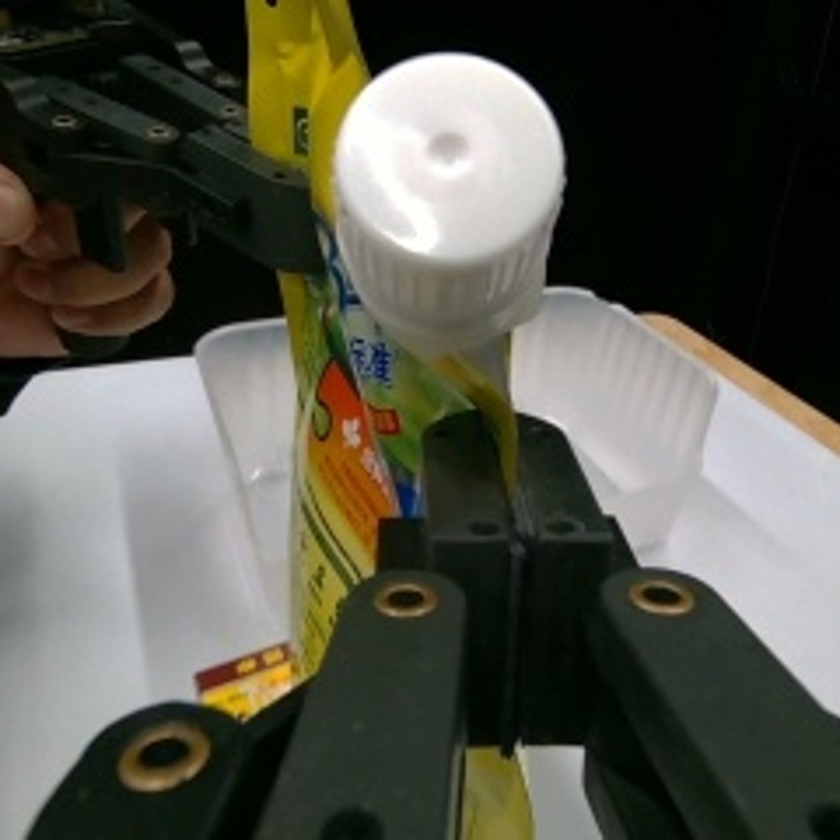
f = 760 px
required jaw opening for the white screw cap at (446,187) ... 2.5 cm
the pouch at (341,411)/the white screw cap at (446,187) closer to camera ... the white screw cap
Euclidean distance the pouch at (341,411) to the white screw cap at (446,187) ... 9.5 cm
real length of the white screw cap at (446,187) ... 3.5 cm
